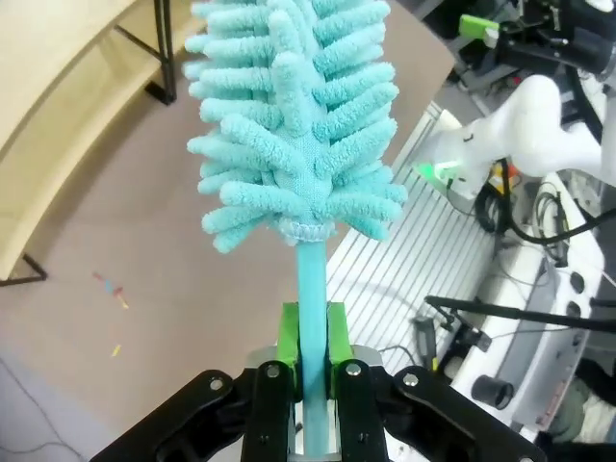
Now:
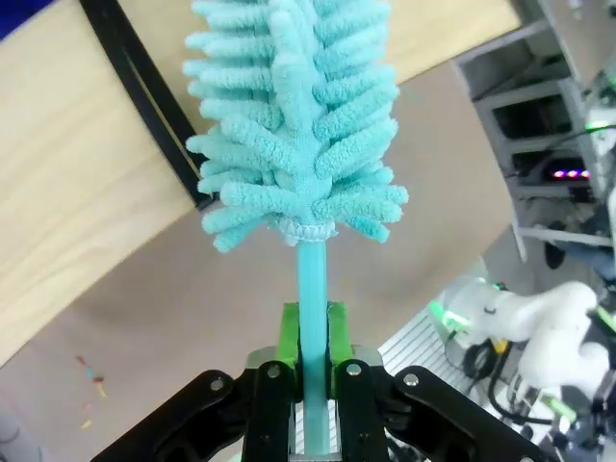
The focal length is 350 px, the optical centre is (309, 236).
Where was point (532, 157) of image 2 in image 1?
[477, 48]
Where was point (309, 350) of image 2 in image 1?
moved
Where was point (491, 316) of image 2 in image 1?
[471, 141]
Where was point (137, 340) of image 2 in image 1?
[144, 234]
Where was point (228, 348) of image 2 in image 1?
hidden
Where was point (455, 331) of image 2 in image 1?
[451, 180]
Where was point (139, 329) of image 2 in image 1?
[144, 223]
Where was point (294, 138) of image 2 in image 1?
moved
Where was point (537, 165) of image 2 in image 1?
[485, 53]
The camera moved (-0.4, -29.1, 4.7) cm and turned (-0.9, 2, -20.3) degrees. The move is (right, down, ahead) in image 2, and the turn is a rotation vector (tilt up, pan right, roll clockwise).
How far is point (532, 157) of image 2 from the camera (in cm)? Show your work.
Same point in image 1: (477, 48)
Lens distortion: too large to triangulate
Depth by eye: about 170.0 cm
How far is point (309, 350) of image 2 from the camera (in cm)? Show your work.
Same point in image 1: it moved, so can't triangulate
Depth by eye: about 12.2 cm
